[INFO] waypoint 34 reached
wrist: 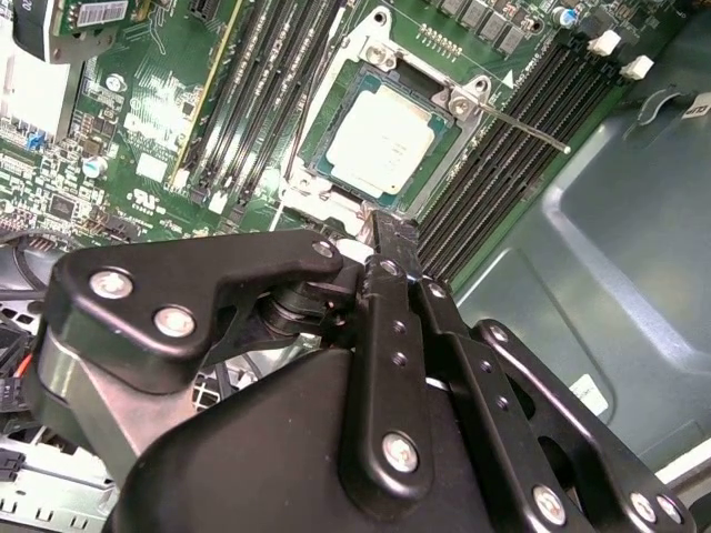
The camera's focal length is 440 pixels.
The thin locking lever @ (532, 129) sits 0.216 meters from the camera.
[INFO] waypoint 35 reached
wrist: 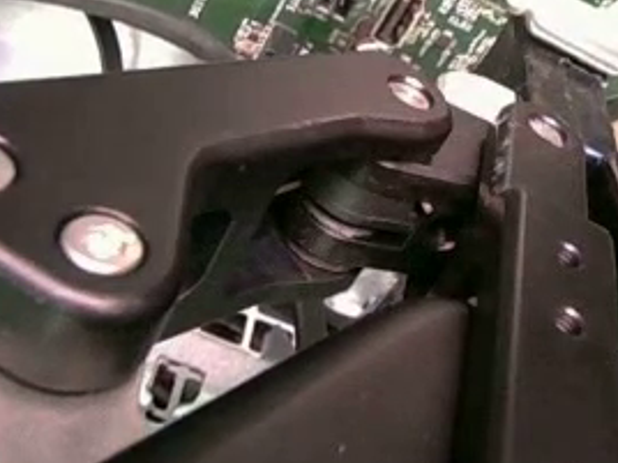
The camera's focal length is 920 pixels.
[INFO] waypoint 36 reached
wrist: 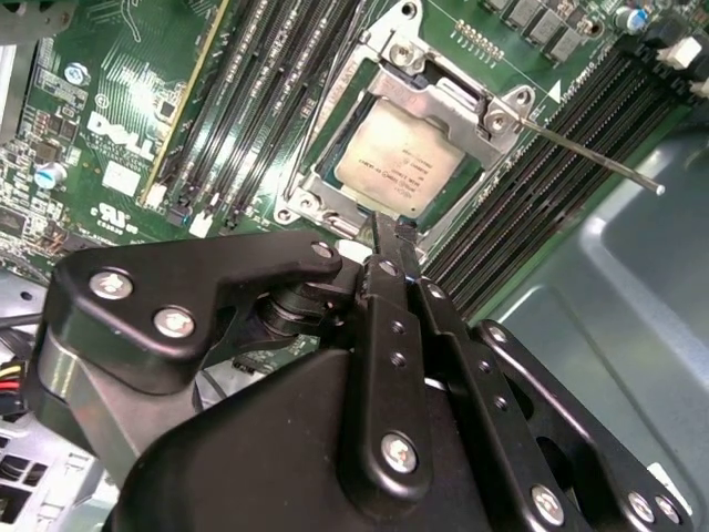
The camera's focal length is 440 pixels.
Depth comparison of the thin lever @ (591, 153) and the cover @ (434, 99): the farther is the cover.
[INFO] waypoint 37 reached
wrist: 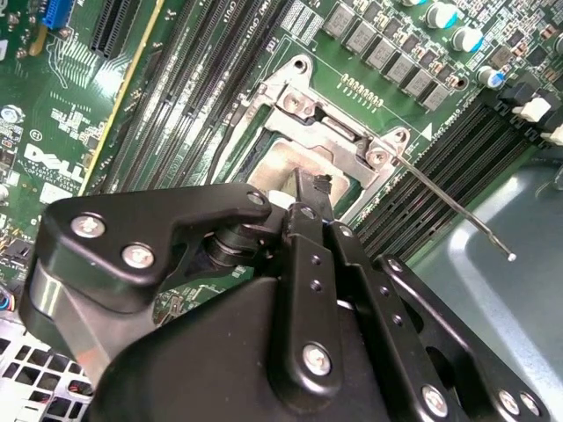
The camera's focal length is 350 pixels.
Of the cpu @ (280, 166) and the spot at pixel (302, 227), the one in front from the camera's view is the spot at pixel (302, 227).
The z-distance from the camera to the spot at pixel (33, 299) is 0.071 meters.
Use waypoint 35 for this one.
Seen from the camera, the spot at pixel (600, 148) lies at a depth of 0.133 meters.
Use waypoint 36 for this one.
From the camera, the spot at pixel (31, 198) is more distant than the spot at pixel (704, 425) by 0.060 meters.
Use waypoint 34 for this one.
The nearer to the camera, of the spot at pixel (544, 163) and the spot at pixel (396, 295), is the spot at pixel (396, 295).
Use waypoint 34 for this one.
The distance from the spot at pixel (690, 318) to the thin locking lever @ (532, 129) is 0.113 meters.
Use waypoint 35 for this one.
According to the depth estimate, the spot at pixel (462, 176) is 0.120 meters from the camera.
